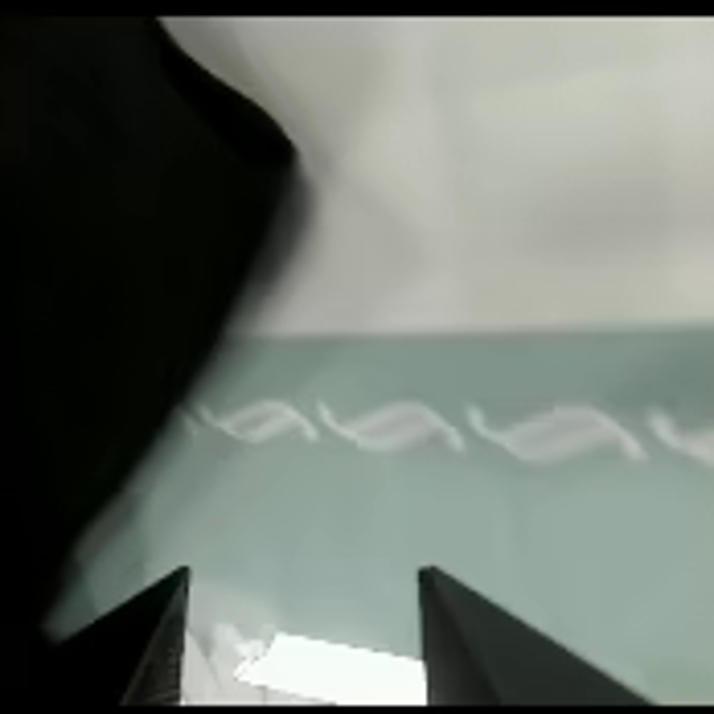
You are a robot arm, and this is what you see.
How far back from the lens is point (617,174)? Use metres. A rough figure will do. 0.17 m.
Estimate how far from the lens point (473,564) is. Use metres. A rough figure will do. 0.21 m.
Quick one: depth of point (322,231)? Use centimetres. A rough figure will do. 20 cm.
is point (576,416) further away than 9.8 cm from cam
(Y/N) Y.
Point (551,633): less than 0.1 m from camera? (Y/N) N.
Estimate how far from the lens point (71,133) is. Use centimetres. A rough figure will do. 24 cm.
